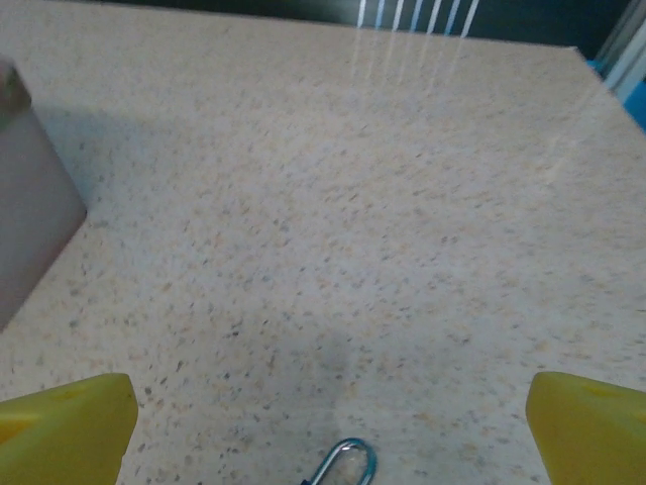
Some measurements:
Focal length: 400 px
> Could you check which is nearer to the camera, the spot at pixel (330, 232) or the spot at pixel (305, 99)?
the spot at pixel (330, 232)
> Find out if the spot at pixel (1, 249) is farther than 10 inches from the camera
no
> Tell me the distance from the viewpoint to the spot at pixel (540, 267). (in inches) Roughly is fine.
roughly 9 inches
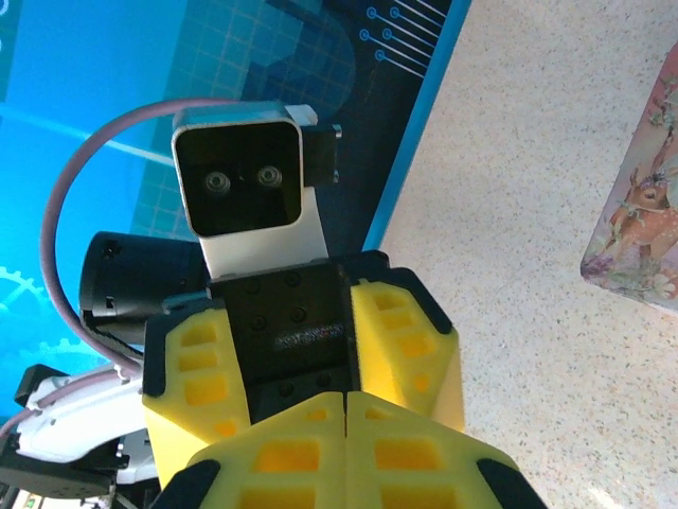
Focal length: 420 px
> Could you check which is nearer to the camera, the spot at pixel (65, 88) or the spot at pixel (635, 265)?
the spot at pixel (635, 265)
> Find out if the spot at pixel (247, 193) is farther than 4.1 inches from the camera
yes
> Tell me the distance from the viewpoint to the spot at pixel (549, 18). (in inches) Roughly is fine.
roughly 20 inches
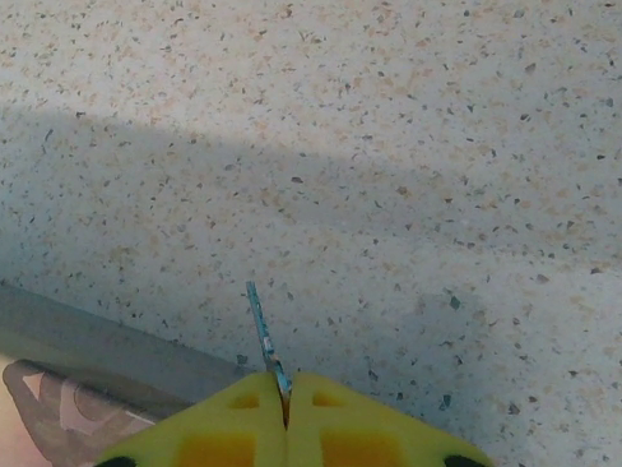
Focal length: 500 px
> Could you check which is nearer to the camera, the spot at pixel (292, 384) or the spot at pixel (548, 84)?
the spot at pixel (292, 384)
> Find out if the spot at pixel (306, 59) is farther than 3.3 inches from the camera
yes
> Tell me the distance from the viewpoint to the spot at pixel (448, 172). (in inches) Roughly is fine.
roughly 7 inches
